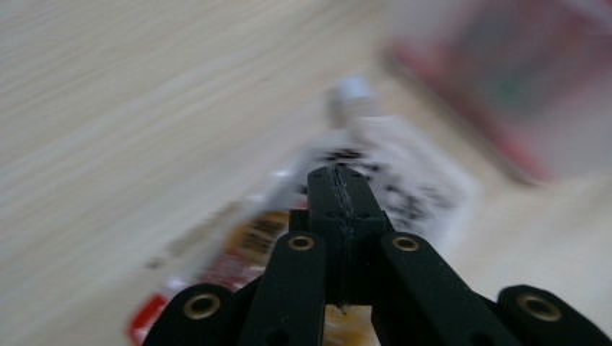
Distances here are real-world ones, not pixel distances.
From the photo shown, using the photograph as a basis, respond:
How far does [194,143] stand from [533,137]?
16.8cm

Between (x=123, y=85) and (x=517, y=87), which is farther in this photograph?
(x=123, y=85)

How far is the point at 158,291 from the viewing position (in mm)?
144

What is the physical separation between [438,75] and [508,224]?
8.7cm

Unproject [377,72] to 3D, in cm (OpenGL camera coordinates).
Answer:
(4.4, 6.3, -19.5)

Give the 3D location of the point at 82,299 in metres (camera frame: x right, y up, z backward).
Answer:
(-0.101, -0.057, -0.141)

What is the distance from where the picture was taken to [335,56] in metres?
0.198

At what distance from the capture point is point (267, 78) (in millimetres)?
190

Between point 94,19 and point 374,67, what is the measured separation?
18.8 centimetres

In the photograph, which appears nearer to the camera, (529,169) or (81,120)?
(529,169)

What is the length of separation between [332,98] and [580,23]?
11.2 cm

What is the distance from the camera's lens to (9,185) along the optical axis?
6.33 inches

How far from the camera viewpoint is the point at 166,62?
193 millimetres

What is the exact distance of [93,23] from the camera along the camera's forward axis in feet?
0.676

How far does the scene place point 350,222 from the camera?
0.251 ft

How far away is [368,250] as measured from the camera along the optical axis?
0.252 ft

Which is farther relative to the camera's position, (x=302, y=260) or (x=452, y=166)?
(x=452, y=166)

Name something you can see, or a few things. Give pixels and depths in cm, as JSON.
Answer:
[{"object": "snack pouch", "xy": [403, 179], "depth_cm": 16.9}]
